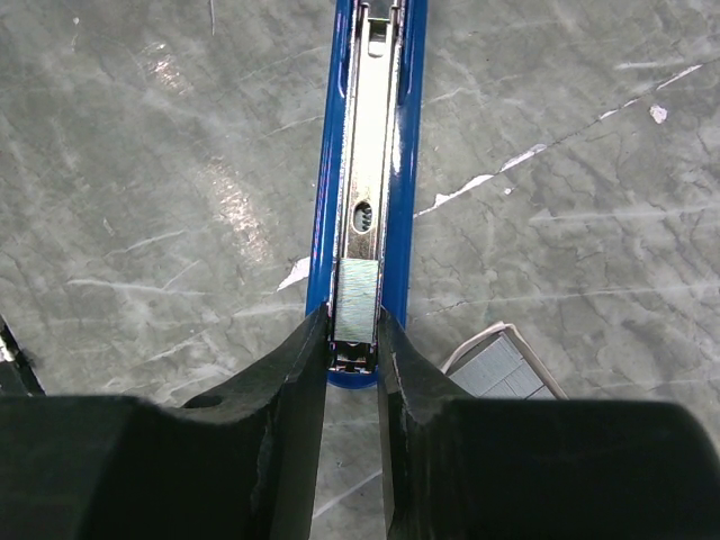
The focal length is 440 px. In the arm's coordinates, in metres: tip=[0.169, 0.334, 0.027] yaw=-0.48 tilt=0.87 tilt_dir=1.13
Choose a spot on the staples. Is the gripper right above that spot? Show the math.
Staples: pixel (358, 295)
Spot straight below the gripper: (356, 316)
Error right in the image ~ 0.003 m
Error up in the image ~ 0.010 m
Image right, in the arm's axes = (cos(yaw), sin(yaw)) = (cos(-0.48), sin(-0.48)) = (0.887, -0.462)
Image up, in the arm's axes = (-sin(yaw), cos(yaw)) = (0.462, 0.887)
Move = error right * image right + error up * image up = 0.003 * (0.887, -0.462) + 0.010 * (0.462, 0.887) = (0.007, 0.007) m
Target = tip + move = (0.169, 0.334) + (0.007, 0.007) = (0.176, 0.341) m
Distance to move = sqrt(0.007**2 + 0.007**2) = 0.010 m
Lined up (within 0.02 m)? 0.010 < 0.02, so yes
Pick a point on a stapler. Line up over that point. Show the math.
Stapler: pixel (405, 135)
Spot straight below the gripper: (356, 316)
Error right in the image ~ 0.019 m
Error up in the image ~ 0.066 m
Image right, in the arm's axes = (cos(yaw), sin(yaw)) = (cos(-0.48), sin(-0.48)) = (0.887, -0.462)
Image up, in the arm's axes = (-sin(yaw), cos(yaw)) = (0.462, 0.887)
Move = error right * image right + error up * image up = 0.019 * (0.887, -0.462) + 0.066 * (0.462, 0.887) = (0.047, 0.050) m
Target = tip + move = (0.169, 0.334) + (0.047, 0.050) = (0.216, 0.384) m
Distance to move = sqrt(0.047**2 + 0.050**2) = 0.069 m
Already lined up (within 0.02 m)? 0.069 >= 0.02, so no
